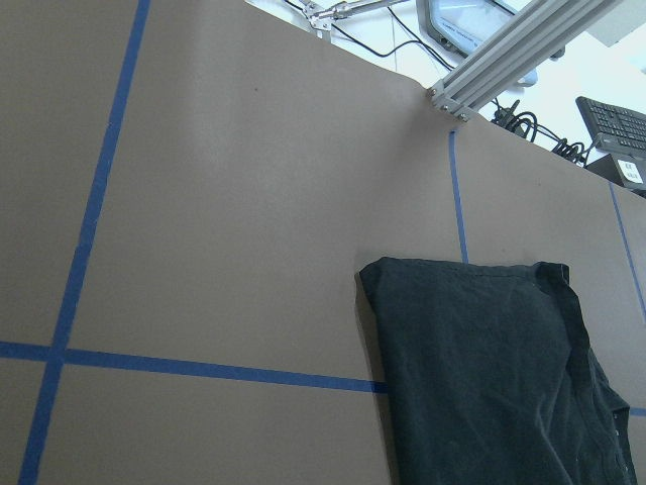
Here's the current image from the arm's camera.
delta depth the spot at (x=210, y=235) vs the spot at (x=89, y=378)?
A: 2 inches B: 1 inch C: 3 inches D: 7 inches

C: 3 inches

delta depth the spot at (x=558, y=455) vs the spot at (x=34, y=115)?
A: 4 inches B: 6 inches

B: 6 inches

delta depth the spot at (x=450, y=275) vs the spot at (x=229, y=464)?
A: 7 inches B: 4 inches C: 2 inches D: 1 inch

A: 7 inches

Estimate how far from the lens the spot at (x=474, y=55) is.
A: 44 inches B: 23 inches

B: 23 inches

need distance the spot at (x=210, y=235) to the spot at (x=474, y=55)
A: 7 inches B: 16 inches

B: 16 inches

